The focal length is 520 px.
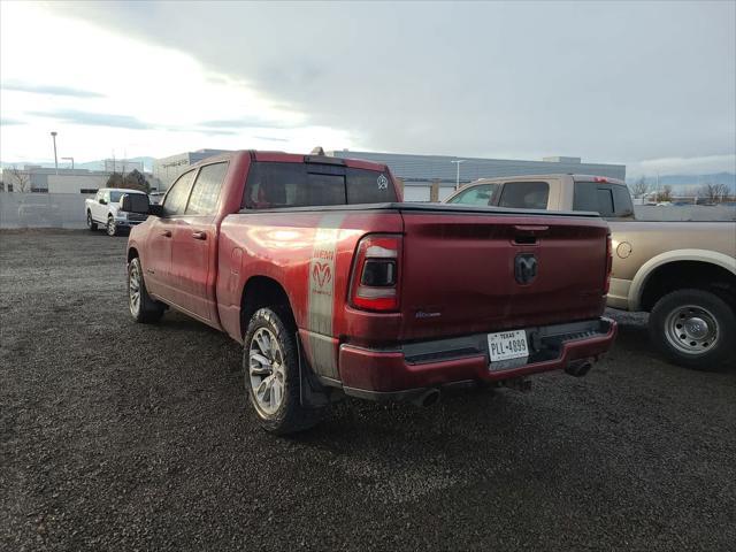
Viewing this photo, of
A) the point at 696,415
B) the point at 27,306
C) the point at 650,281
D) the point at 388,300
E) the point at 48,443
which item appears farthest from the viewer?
the point at 27,306

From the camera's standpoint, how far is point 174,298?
5062 mm

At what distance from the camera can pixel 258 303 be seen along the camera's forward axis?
12.4 feet

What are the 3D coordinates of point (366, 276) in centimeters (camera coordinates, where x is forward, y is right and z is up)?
(255, -1, 0)

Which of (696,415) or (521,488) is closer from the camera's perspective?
(521,488)

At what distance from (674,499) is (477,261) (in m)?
1.70

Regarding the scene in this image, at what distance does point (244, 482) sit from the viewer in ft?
9.45

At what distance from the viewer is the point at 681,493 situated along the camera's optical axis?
2906 mm

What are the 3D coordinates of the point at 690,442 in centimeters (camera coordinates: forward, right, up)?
(356, 221, -114)

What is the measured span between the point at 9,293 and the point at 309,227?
24.2 ft

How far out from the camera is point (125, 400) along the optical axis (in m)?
3.96

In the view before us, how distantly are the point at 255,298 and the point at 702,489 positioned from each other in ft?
9.90

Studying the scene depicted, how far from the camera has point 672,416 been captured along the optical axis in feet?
13.1

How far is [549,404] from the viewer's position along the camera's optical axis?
4.15 metres

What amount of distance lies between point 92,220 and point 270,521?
915 inches

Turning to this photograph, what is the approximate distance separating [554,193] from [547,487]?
14.5 feet

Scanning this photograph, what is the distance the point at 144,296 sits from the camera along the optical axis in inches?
238

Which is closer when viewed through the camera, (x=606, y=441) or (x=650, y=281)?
(x=606, y=441)

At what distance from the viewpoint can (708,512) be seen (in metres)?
2.73

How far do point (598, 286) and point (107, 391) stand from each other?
3.76m

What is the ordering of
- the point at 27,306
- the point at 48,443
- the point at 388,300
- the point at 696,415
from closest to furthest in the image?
the point at 388,300
the point at 48,443
the point at 696,415
the point at 27,306

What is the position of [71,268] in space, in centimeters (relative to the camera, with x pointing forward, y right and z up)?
(1134, -645, 16)

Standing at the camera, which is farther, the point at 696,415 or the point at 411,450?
the point at 696,415
